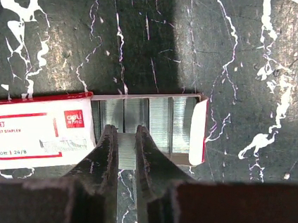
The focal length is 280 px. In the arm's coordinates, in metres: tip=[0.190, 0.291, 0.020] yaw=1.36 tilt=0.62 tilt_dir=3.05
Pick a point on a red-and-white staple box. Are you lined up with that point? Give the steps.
Red-and-white staple box: at (31, 131)
Spot straight below the gripper: (129, 132)
Offset right in the picture ≈ -0.053 m
Offset up in the picture ≈ 0.001 m
Picture right, in the arm's axes = (cos(yaw), sin(yaw)) = (cos(1.36), sin(1.36)) = (0.209, 0.978)
Picture up, in the arm's axes = (-sin(yaw), cos(yaw)) = (-0.978, 0.209)
Move = offset right · picture right + offset up · picture up = -0.053 · (0.209, 0.978) + 0.001 · (-0.978, 0.209) = (-0.012, -0.052) m
Target = tip + move = (0.190, 0.291) + (-0.012, -0.052) = (0.178, 0.239) m
Distance to move = √((-0.012)² + (-0.052)²) = 0.053 m
Lined up (within 0.02 m)? 0.053 ≥ 0.02, so no
